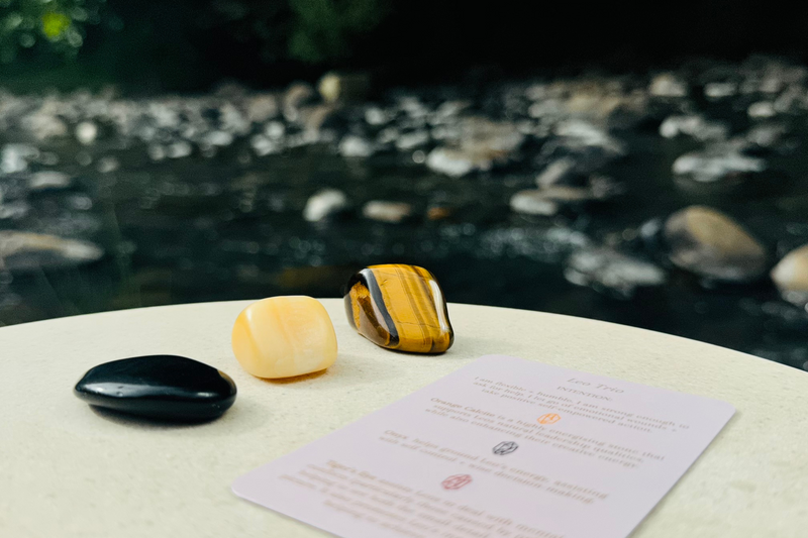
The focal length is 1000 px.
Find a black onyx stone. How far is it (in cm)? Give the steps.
Position in the image: (159, 388)
Edges: (76, 384), (233, 394)
Size in the image = √((233 − 76)² + (394 − 384)²) = 157 px
Physical size ≈ 3.3 cm
Distance = focal length × physical size ÷ size in the image = 1000 × 3.3 ÷ 157 = 21.0 cm
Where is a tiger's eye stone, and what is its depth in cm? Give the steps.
Position in the image: (399, 309)
Edges: (348, 282), (453, 337)
Size in the image = √((453 − 348)² + (337 − 282)²) = 119 px
Physical size ≈ 3.1 cm
Distance = focal length × physical size ÷ size in the image = 1000 × 3.1 ÷ 119 = 26.1 cm
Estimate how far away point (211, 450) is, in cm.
20.2
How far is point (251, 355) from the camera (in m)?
0.232
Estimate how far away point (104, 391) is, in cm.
21.0
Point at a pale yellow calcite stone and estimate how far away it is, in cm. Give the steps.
Position in the image: (284, 337)
Edges: (232, 339), (335, 335)
Size in the image = √((335 − 232)² + (339 − 335)²) = 103 px
Physical size ≈ 2.4 cm
Distance = focal length × physical size ÷ size in the image = 1000 × 2.4 ÷ 103 = 23.3 cm
